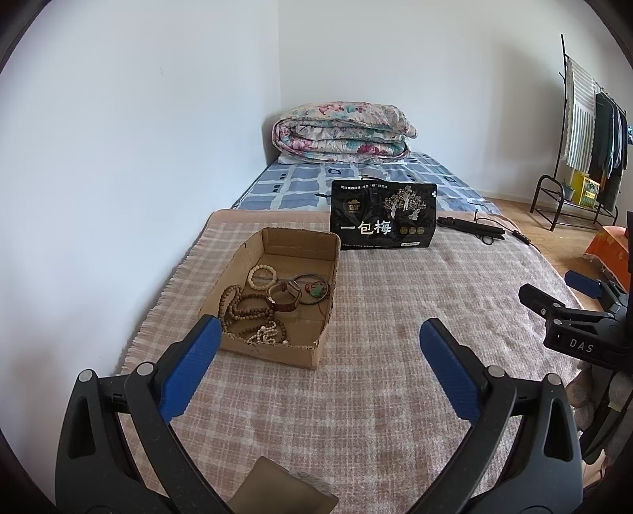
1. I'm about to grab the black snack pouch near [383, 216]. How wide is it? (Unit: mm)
Looks like 145 millimeters.
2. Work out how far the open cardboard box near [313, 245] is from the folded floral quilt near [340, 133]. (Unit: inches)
About 34.2 inches.
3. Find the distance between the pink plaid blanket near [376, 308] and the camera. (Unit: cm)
Close to 38.7 centimeters.
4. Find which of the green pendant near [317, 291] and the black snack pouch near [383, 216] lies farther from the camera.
Probably the black snack pouch.
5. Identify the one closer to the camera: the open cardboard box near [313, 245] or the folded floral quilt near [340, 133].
The open cardboard box is nearer the lens.
